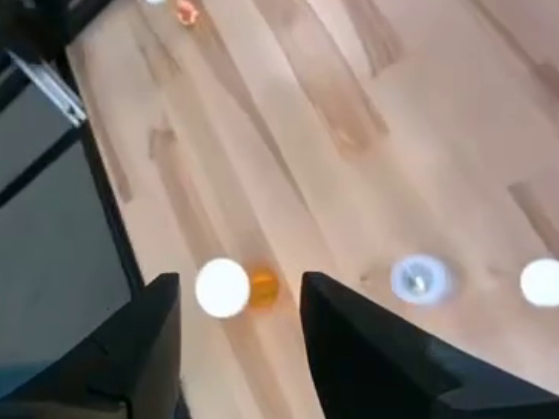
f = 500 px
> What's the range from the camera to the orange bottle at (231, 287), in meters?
0.377
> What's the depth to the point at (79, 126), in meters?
0.570
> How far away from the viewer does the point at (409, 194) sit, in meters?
0.399
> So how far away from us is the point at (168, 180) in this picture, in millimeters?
499
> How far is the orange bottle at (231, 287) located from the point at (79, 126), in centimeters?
32.1
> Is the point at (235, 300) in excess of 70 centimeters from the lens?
no
